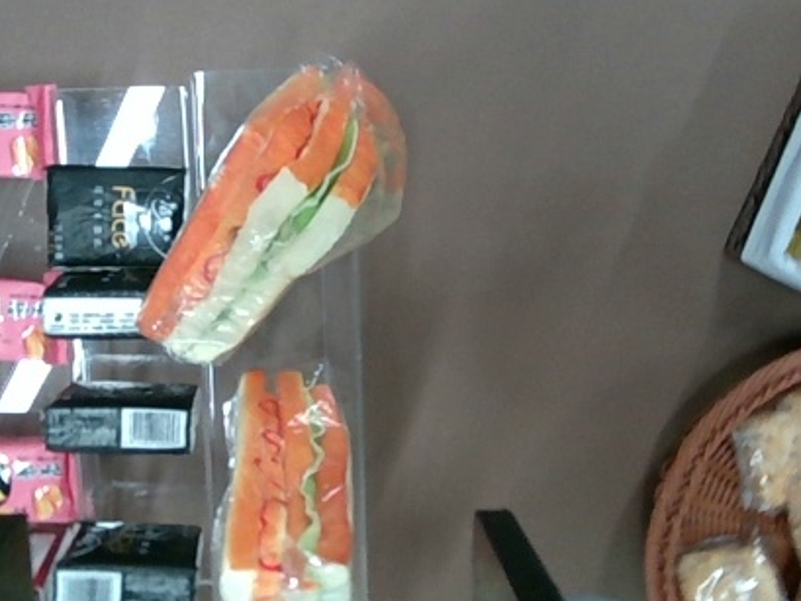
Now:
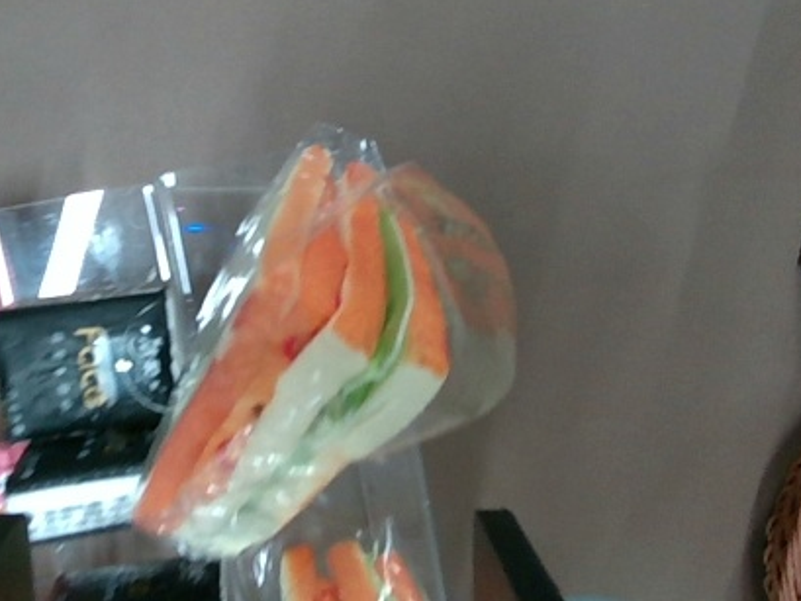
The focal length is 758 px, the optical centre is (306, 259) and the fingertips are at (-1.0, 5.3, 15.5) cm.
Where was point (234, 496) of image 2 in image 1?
[211, 304]
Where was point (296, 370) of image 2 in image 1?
[262, 200]
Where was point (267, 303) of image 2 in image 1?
[247, 146]
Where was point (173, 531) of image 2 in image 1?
[164, 338]
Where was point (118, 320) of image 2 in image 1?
[145, 184]
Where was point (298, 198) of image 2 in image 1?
[288, 93]
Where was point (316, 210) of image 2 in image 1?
[297, 98]
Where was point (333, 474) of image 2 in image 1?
[282, 289]
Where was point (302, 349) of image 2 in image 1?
[268, 183]
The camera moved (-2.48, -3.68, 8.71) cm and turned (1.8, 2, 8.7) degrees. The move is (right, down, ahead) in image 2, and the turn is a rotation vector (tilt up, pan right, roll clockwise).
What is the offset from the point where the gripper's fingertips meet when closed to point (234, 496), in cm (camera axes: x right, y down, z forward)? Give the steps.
Same point in image 1: (211, 304)
Lens distortion: small
Corrected for the turn = (211, 304) rotated by (-1.8, -2, -8.7) degrees = (194, 344)
Parallax in y = 344 − 496 = -152 px
Pixels from centre = 344 − 259 = 85 px
Depth = (focal length × move down − pixels from centre × move ahead) ÷ parallax = (758 × (-3.68) − 85 × 8.71) ÷ (-152) = (-2789.44 − 740.35) ÷ (-152) = -3529.79 ÷ (-152) = 23.2 cm
Right of the camera = (x − centre x) × depth ÷ focal length = (234 − 306) × 23.2 ÷ 758 = -2.2 cm
Down from the camera = (y − centre y) × depth ÷ focal length = (496 − 259) × 23.2 ÷ 758 = 7.3 cm
From the fingertips = (right, down, depth) − fingertips = (-2.2, 7.3, 23.2) − (-1.0, 5.3, 15.5) = (-1.2, 2.0, 7.7) cm
Between the fingers? no
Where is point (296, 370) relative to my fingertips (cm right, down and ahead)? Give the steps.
Same point in image 1: (262, 200)
Lens distortion: small
Corrected for the turn = (262, 200) rotated by (-1.8, -2, -8.7) degrees = (229, 233)
Parallax in y = 233 − 370 = -137 px
Pixels from centre = 233 − 259 = -26 px
Depth = (focal length × move down − pixels from centre × move ahead) ÷ parallax = (758 × (-3.68) − (-26) × 8.71) ÷ (-137) = (-2789.44 − (-226.46)) ÷ (-137) = -2562.98 ÷ (-137) = 18.7 cm
Right of the camera = (x − centre x) × depth ÷ focal length = (296 − 306) × 18.7 ÷ 758 = -0.2 cm
Down from the camera = (y − centre y) × depth ÷ focal length = (370 − 259) × 18.7 ÷ 758 = 2.7 cm
From the fingertips = (right, down, depth) − fingertips = (-0.2, 2.7, 18.7) − (-1.0, 5.3, 15.5) = (0.8, -2.6, 3.2) cm
Between the fingers? no
